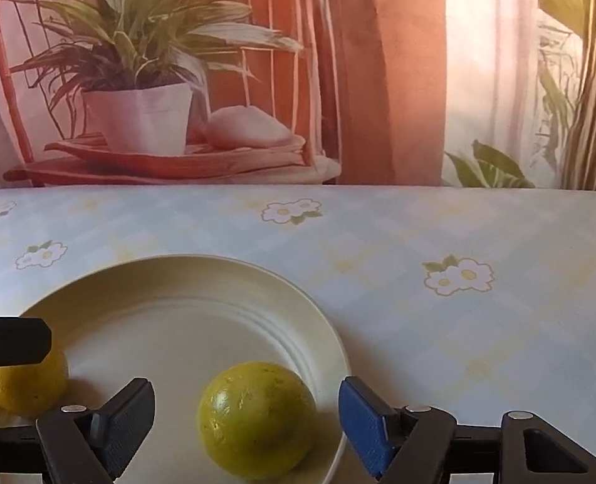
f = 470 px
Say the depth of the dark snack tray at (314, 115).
The camera can't see the dark snack tray from here.

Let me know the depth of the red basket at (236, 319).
No red basket in view, so I can't say.

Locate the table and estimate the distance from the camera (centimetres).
(519, 340), 22.8 cm

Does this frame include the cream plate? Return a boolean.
True

